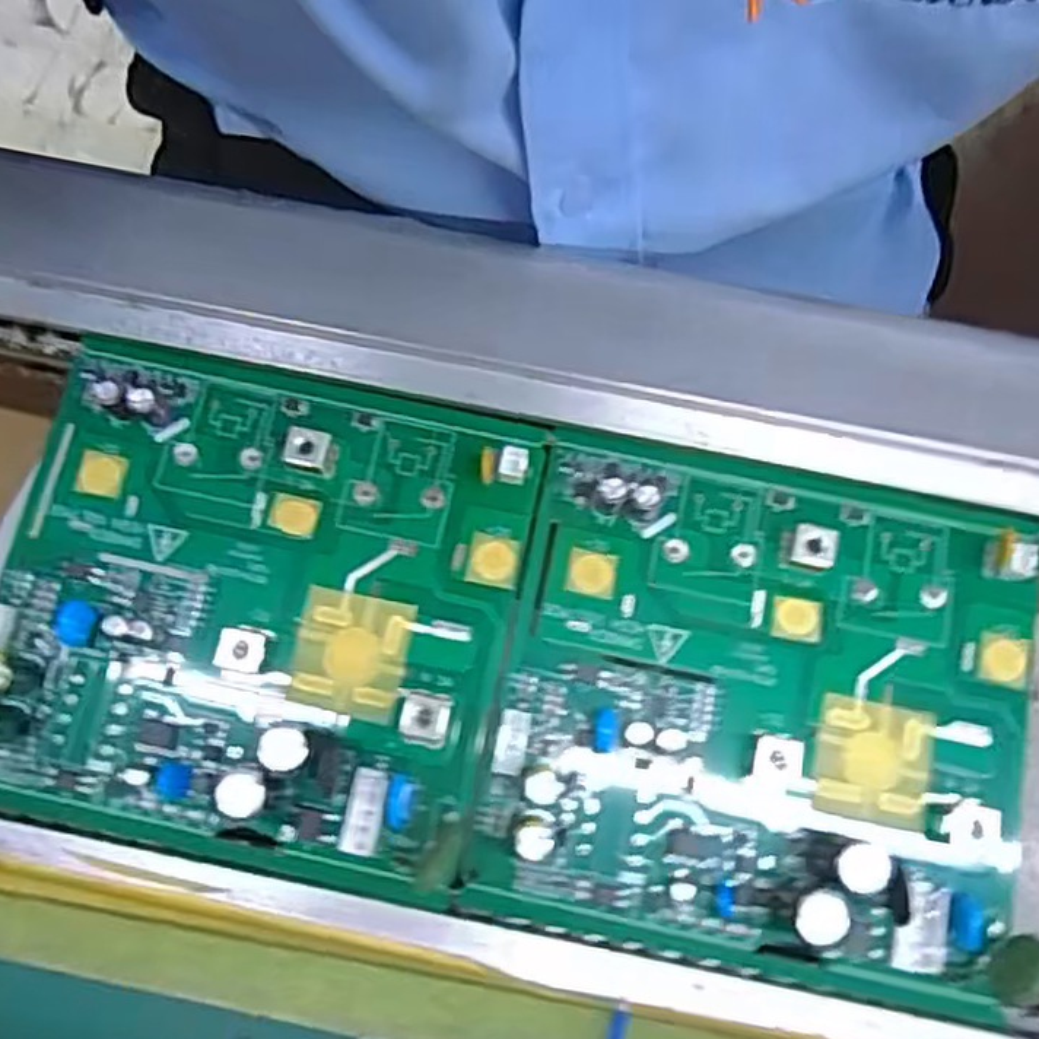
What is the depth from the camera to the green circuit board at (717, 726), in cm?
23.8
